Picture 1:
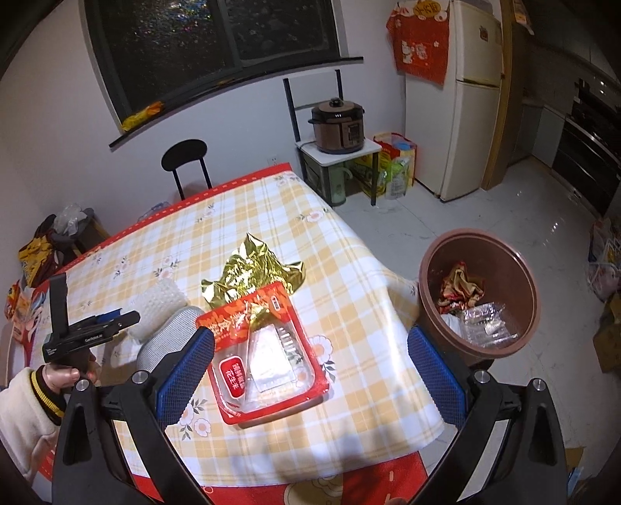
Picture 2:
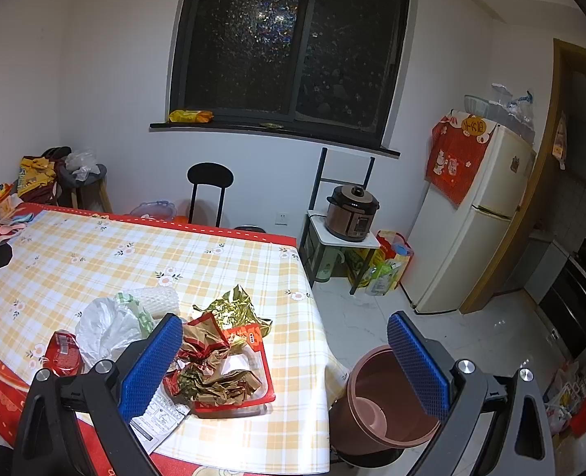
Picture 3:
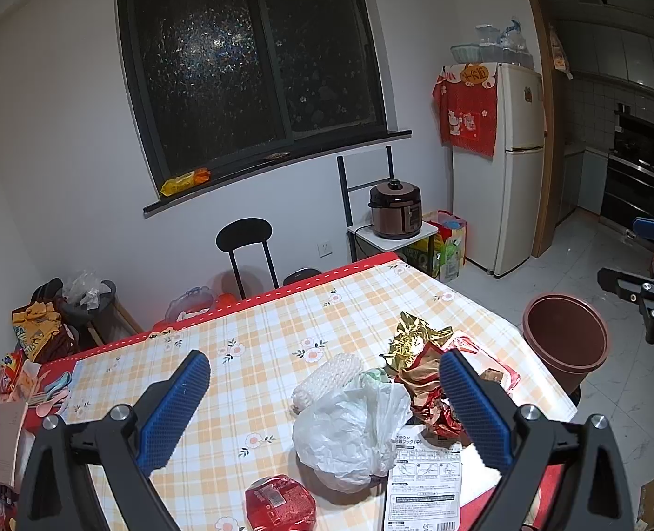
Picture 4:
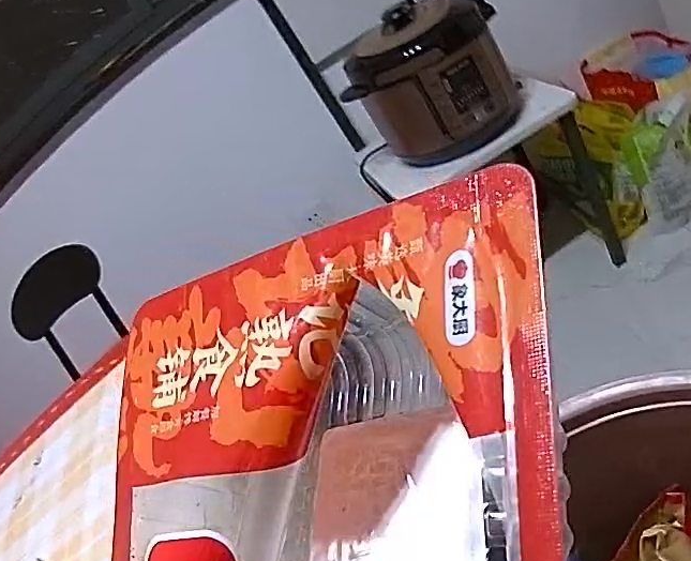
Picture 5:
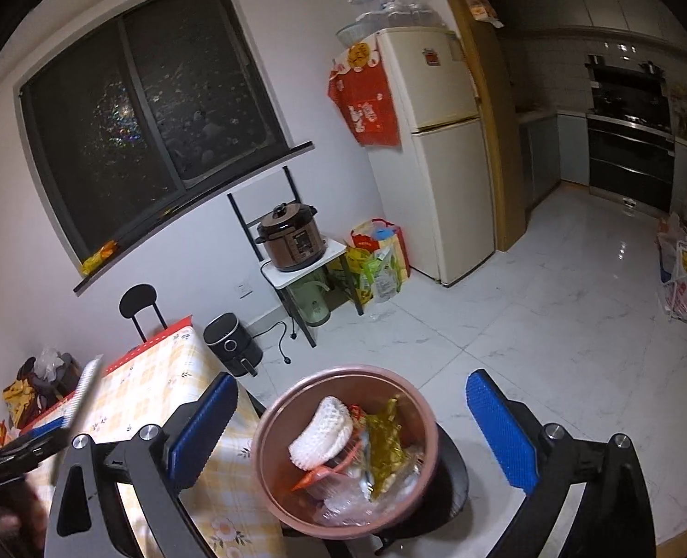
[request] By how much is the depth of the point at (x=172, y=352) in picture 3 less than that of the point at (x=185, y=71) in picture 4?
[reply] 74.1 cm
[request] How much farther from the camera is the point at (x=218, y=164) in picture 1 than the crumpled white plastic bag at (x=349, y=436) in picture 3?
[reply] 101.5 cm
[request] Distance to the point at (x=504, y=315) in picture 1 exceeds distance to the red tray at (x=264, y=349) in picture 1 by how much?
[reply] 6.0 cm
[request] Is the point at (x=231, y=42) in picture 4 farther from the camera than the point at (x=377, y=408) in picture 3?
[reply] yes
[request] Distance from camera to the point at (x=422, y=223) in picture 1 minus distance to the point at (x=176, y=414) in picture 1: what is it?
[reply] 130.6 cm
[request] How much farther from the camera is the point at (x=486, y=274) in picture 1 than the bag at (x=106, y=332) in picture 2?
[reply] 15.2 cm
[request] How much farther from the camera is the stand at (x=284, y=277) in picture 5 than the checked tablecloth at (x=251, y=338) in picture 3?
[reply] 68.6 cm
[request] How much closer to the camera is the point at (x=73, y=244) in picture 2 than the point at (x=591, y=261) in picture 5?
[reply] 69.8 cm
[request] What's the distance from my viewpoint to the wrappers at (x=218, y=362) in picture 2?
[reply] 32.5 cm
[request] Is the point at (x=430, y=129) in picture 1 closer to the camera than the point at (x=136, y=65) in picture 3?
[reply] no
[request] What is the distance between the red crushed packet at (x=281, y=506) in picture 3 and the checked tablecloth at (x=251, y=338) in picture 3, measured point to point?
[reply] 39.2 cm
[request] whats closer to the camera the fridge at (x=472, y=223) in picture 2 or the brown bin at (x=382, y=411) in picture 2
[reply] the brown bin
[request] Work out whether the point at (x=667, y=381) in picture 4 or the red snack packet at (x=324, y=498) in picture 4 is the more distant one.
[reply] the point at (x=667, y=381) in picture 4
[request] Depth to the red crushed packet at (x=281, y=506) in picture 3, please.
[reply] 27.9 cm
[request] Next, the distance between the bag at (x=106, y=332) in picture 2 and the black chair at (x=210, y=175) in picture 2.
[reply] 102.5 cm
